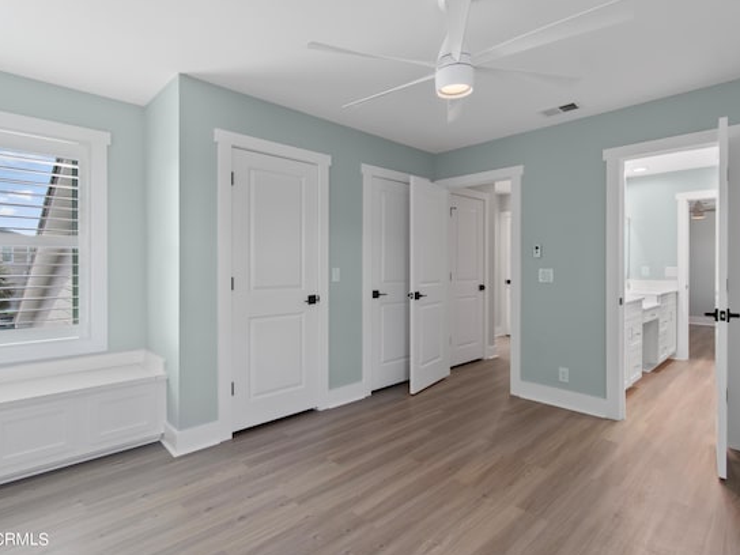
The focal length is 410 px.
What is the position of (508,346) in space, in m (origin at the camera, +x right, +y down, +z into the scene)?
(2.12, 1.06, 6.42)

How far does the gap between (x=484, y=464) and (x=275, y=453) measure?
4.56 feet

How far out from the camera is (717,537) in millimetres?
1981

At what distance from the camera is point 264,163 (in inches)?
127

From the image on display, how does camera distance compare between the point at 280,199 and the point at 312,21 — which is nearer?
the point at 312,21

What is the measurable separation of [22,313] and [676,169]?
7.11 meters

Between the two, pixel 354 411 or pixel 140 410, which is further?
pixel 354 411

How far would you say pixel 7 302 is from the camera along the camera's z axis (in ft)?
9.04

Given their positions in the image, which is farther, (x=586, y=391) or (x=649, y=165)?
(x=649, y=165)

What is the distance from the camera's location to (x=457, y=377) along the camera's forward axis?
472 centimetres

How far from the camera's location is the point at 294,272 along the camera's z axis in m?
3.44

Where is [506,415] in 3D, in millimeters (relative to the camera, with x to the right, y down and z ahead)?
(1159, 1174, 3550)

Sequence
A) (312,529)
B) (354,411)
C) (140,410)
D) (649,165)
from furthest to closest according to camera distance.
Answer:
(649,165), (354,411), (140,410), (312,529)

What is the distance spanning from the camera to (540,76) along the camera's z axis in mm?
2080

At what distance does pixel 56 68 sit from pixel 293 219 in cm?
183

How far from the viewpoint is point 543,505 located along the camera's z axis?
224 centimetres

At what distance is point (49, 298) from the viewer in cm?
291

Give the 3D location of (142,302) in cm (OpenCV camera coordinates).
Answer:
(-183, 20, 328)

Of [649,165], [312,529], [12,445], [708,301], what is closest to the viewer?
[312,529]

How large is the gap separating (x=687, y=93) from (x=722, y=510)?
279cm

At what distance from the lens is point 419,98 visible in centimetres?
321

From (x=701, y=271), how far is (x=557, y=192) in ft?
23.2

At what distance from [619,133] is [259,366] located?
3.48 metres
